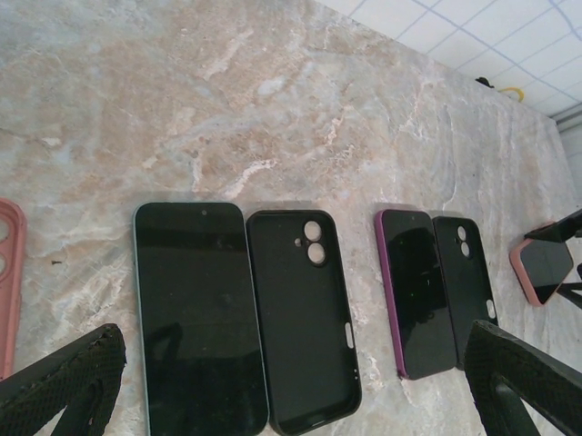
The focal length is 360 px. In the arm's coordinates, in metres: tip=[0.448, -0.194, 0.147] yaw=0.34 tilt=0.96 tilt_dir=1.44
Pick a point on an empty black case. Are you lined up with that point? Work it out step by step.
Empty black case: at (305, 300)
Spot straight below the gripper: (167, 343)
Error right in the picture ~ 0.097 m
Error up in the picture ~ 0.030 m
Picture right, in the arm's axes = (cos(yaw), sin(yaw)) = (cos(0.34), sin(0.34)) = (0.943, 0.333)
Picture up, in the arm's axes = (-sin(yaw), cos(yaw)) = (-0.333, 0.943)
Move = error right * picture right + error up * picture up = 0.097 * (0.943, 0.333) + 0.030 * (-0.333, 0.943) = (0.081, 0.061) m
Target = tip + move = (0.448, -0.194) + (0.081, 0.061) = (0.529, -0.133) m
Length of the move = sqrt(0.081**2 + 0.061**2) = 0.101 m
Lined up (within 0.02 m)? 0.101 >= 0.02, so no
